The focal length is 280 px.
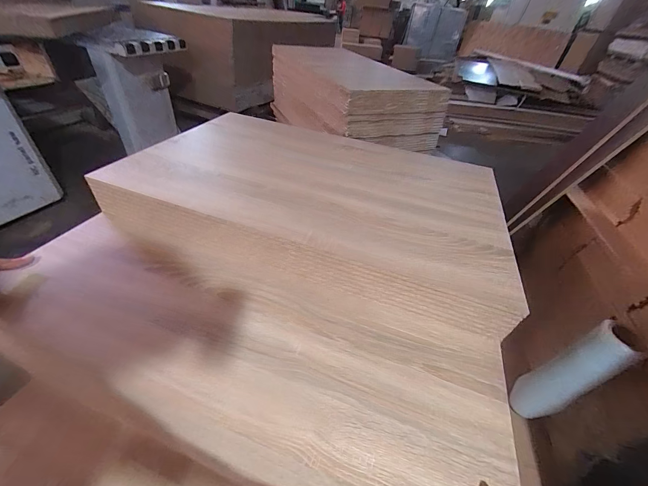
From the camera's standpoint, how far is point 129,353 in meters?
0.436

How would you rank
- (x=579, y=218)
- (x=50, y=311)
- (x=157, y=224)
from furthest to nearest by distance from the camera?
(x=579, y=218) → (x=157, y=224) → (x=50, y=311)

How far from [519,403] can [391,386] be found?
102.4 cm

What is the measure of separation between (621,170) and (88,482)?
2.015 meters

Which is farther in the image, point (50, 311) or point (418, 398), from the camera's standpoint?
point (50, 311)

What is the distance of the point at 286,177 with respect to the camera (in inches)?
27.83

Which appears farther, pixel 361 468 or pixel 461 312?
pixel 461 312

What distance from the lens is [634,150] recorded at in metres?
1.002

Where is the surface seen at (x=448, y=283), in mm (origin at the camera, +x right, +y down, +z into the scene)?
(212, 69, 474)

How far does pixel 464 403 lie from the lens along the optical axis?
422 mm

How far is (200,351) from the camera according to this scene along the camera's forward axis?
448 millimetres

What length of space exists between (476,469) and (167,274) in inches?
23.86

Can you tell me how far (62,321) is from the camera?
473 mm

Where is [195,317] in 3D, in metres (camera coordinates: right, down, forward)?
(-0.230, 0.134, 0.495)

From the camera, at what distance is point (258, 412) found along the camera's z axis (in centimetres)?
39.2

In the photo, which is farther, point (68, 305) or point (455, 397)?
point (68, 305)

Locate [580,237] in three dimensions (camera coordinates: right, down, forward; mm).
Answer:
(1081, -25, 1170)

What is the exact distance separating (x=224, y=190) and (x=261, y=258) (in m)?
0.190

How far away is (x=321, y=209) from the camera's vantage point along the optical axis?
61.8 centimetres

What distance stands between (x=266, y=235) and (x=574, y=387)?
1.124 meters

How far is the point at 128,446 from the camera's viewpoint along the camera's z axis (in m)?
0.850

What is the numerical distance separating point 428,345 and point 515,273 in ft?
0.686

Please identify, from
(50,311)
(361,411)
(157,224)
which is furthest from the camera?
(157,224)
